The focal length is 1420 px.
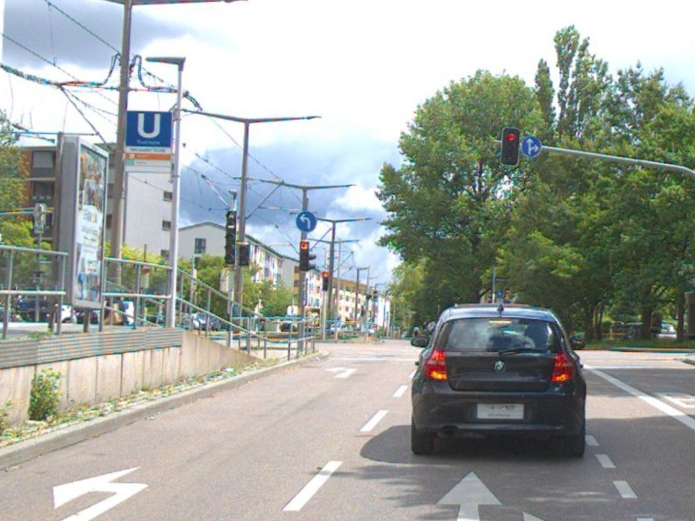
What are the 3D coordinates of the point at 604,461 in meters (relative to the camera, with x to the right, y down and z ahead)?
(2.44, 1.82, 13.32)

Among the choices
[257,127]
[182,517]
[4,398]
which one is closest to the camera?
[182,517]

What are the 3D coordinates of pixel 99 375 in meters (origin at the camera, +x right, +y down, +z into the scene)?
(-2.98, 1.34, 17.81)

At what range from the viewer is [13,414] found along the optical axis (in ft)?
46.2

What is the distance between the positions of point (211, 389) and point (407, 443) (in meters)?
7.27

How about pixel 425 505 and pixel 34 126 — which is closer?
pixel 425 505

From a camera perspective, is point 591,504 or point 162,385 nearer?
point 591,504

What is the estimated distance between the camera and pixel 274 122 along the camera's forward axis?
66.0 meters

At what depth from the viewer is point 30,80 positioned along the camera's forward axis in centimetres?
3948

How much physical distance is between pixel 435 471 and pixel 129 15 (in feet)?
103

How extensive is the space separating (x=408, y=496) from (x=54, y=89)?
106ft

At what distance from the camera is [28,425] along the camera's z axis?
49.0ft

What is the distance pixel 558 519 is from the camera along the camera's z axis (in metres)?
9.89

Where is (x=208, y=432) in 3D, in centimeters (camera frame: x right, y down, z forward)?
(-153, 183, 1614)

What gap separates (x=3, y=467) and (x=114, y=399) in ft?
19.1

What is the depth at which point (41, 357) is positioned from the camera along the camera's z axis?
1549 cm

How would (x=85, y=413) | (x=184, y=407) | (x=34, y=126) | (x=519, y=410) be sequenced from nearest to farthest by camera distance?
(x=519, y=410) → (x=85, y=413) → (x=184, y=407) → (x=34, y=126)

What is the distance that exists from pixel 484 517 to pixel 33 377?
663 centimetres

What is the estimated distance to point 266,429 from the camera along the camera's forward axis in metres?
16.4

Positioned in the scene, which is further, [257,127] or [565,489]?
[257,127]

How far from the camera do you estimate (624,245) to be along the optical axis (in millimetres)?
68191

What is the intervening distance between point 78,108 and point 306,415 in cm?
2543

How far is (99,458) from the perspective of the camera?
44.2 ft
